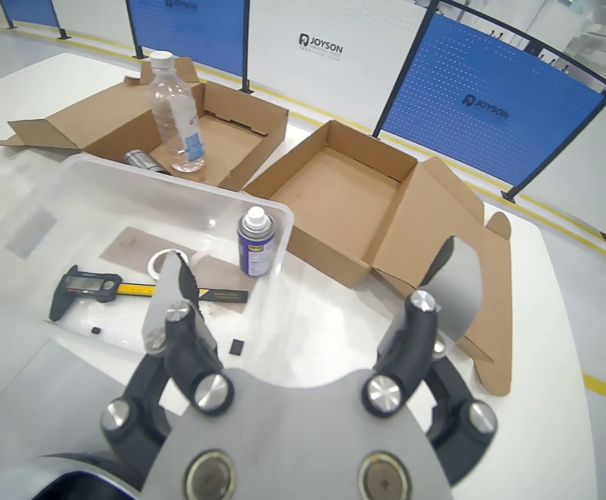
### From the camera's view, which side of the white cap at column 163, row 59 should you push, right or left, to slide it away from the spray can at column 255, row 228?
right

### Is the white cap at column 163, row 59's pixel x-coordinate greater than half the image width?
no

